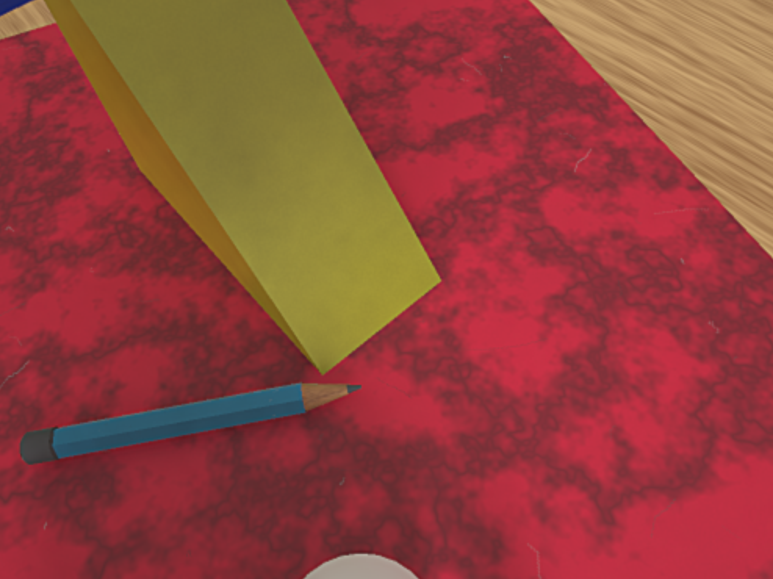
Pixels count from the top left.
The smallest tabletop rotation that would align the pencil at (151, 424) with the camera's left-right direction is 10°.
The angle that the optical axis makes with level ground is 58°.
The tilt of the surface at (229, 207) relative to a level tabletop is 49°.
